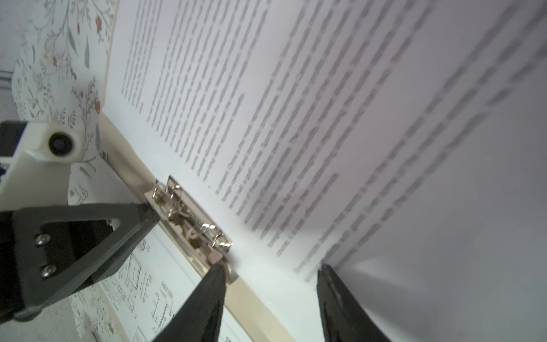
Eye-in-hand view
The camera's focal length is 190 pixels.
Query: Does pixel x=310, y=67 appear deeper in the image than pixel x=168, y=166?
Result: no
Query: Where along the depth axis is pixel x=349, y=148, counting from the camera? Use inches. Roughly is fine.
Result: about 3 inches
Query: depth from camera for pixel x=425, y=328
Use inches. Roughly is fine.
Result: about 3 inches
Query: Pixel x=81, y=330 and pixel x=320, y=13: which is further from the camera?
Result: pixel x=81, y=330
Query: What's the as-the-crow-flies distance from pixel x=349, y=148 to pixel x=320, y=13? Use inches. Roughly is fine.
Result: about 2 inches
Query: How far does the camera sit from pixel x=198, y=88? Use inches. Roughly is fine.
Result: about 5 inches
